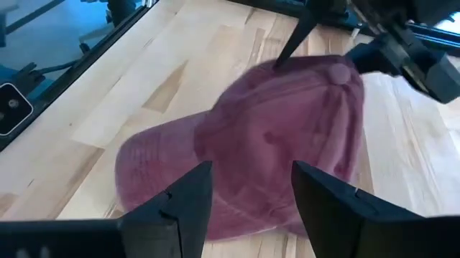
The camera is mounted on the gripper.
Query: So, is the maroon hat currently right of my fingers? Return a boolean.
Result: True
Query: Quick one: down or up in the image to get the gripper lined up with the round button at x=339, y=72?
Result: Up.
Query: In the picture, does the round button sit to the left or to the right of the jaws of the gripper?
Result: Right.
